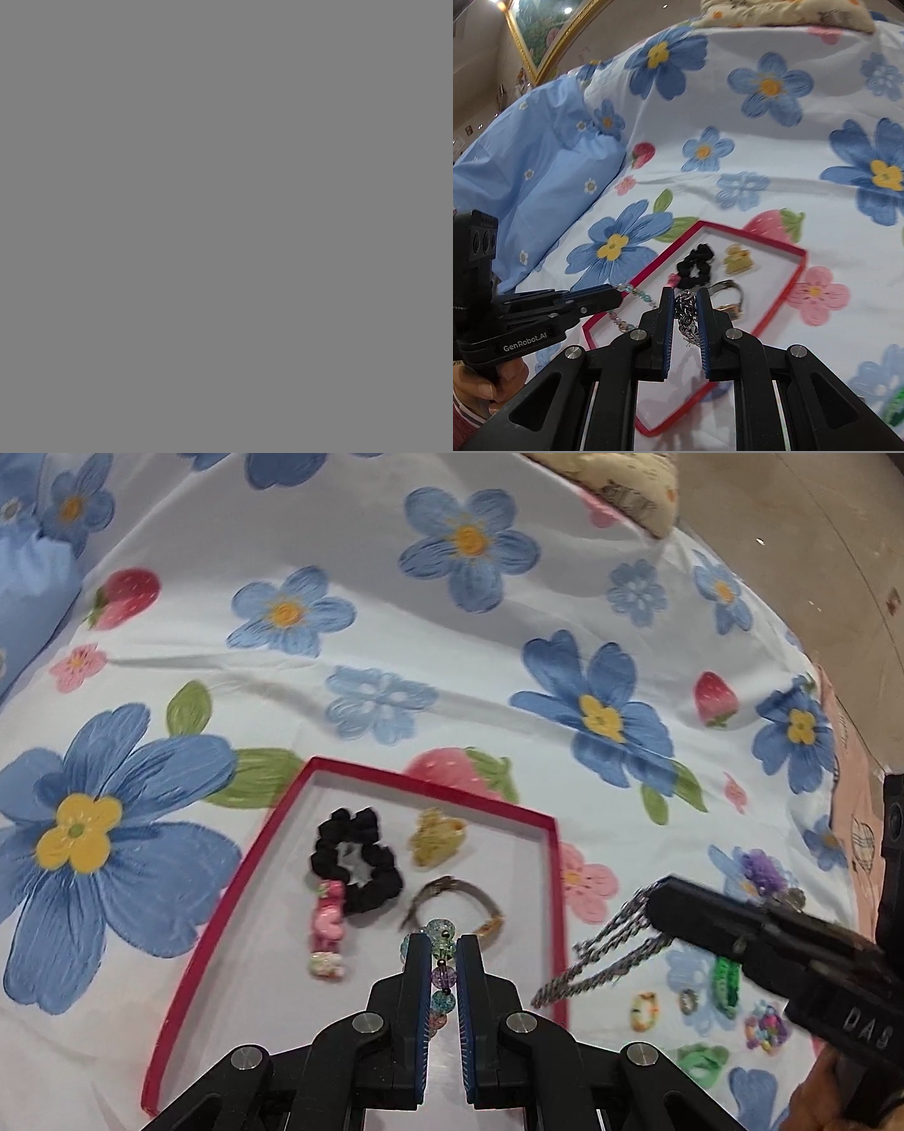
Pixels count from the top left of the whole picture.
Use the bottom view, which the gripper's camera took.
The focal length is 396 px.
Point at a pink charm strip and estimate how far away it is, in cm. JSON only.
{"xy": [325, 931], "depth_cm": 22.1}
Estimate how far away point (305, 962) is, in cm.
21.9
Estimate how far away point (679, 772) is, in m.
0.486
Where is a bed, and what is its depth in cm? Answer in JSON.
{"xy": [396, 637], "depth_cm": 41.1}
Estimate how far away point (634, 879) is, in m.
0.337
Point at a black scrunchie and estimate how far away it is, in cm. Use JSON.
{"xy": [357, 861], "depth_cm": 26.9}
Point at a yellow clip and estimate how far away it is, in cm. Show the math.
Location: (437, 835)
Edges: (424, 868), (447, 814)
Apparent span = sqrt((447 - 424)**2 + (868 - 814)**2) = 59 px
Physical span ~ 4.4 cm
Distance = focal length * physical span / apparent span = 396 * 4.4 / 59 = 29.5 cm
